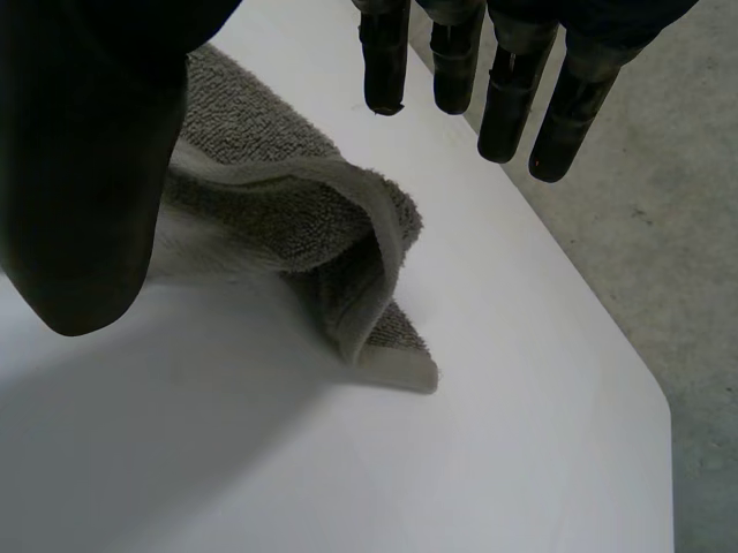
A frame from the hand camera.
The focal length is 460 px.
Q1. Estimate the distance from the camera to the point at (x=587, y=492). Answer in centimetres. A rough figure will do.
A1. Roughly 32 centimetres.

Q2. Which is the far one, the point at (x=375, y=452) or the point at (x=82, y=527)?
A2. The point at (x=375, y=452).

Q3. Roughly how far is the point at (x=331, y=58) from the point at (x=399, y=165) in the actual scene, in centimetres? A rough figure will do.
A3. Roughly 15 centimetres.

Q4. Work out how far the point at (x=121, y=365) is from the camera's viewpoint. Answer in centimetres. A rough figure will do.
A4. Roughly 16 centimetres.

Q5. What depth does the camera see the point at (x=411, y=292) at, in centimetres? A rough figure will do.
A5. Roughly 31 centimetres.

Q6. how far is the point at (x=411, y=292) from the point at (x=121, y=365) in real life
Answer in centimetres. A rough figure will do.
A6. Roughly 19 centimetres.

Q7. quick q: the point at (x=399, y=165) under 68 centimetres from the cam? True or false?
A7. True.

